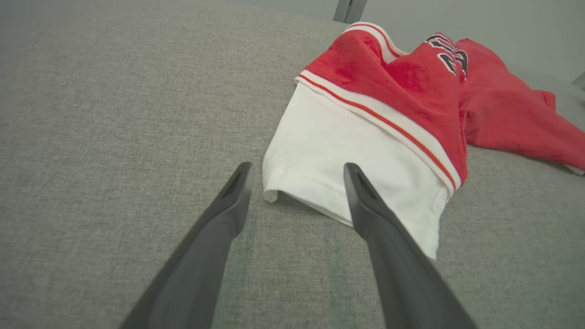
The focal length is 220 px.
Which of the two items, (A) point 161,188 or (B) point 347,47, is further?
(B) point 347,47

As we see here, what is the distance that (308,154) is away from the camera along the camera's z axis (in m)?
0.15

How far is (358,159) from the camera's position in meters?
0.15

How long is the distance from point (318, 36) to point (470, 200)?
24.3cm

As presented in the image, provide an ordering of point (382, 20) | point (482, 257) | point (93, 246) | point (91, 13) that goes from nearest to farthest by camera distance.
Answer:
point (93, 246), point (482, 257), point (91, 13), point (382, 20)

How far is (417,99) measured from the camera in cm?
17.1

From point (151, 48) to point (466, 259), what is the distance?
30.8cm

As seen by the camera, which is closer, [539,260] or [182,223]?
[182,223]

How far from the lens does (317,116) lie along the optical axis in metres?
0.18

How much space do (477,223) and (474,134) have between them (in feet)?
0.27

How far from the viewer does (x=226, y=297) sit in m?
0.11

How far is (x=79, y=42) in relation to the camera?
0.648 feet

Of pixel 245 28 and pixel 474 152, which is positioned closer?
pixel 474 152

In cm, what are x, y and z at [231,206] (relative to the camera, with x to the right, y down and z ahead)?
(-2.2, 1.8, 7.9)

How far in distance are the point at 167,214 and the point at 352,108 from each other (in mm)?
153

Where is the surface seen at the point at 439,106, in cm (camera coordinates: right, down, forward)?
(10.8, -3.7, 16.3)

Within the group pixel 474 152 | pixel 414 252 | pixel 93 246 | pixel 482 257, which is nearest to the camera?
pixel 414 252

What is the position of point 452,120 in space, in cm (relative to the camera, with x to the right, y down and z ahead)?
(11.4, -2.6, 15.8)

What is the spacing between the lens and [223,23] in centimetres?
25.9

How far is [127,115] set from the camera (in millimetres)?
154

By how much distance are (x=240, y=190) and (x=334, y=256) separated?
7.7cm

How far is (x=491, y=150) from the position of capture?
20.4 cm

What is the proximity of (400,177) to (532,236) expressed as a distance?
12.1 cm
